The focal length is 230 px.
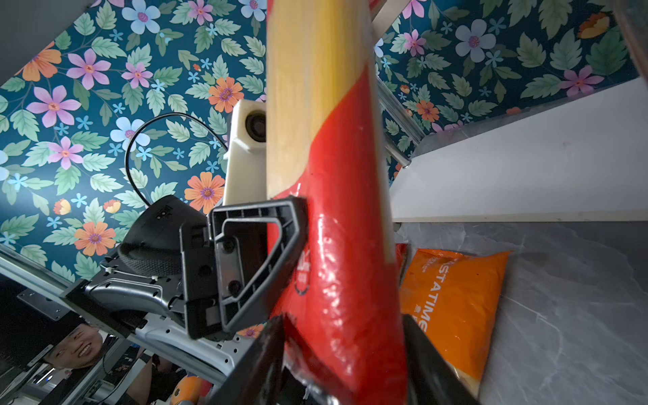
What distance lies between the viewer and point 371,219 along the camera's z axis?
0.074 m

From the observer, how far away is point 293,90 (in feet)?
0.315

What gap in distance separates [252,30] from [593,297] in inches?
36.11

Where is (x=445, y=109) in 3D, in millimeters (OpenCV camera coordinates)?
(334, -254, 712)

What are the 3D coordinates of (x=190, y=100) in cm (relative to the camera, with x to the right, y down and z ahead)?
(-43.6, -26.2, 66.1)

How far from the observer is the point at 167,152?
650 mm

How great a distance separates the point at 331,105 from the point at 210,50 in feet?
2.602

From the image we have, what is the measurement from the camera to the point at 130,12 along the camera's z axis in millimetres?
607

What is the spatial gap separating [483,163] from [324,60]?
1.380 feet

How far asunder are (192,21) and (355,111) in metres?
0.841

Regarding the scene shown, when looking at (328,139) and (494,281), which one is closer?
(328,139)

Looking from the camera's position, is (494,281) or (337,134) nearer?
(337,134)

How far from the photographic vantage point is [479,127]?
2.048 feet

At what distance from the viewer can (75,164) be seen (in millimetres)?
588

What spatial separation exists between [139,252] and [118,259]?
20.2cm

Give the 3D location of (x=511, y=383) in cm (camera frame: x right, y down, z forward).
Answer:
(19.2, 19.8, 25.3)

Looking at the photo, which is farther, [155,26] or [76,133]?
[155,26]

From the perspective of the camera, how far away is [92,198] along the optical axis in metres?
0.601

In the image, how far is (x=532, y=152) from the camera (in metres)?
0.342

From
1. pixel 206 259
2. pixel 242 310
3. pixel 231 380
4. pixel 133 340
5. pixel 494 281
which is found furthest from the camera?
pixel 133 340

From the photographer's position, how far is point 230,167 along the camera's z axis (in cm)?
15.9

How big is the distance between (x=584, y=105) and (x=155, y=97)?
935 mm

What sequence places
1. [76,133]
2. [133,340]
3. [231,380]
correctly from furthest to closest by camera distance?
[76,133] → [133,340] → [231,380]
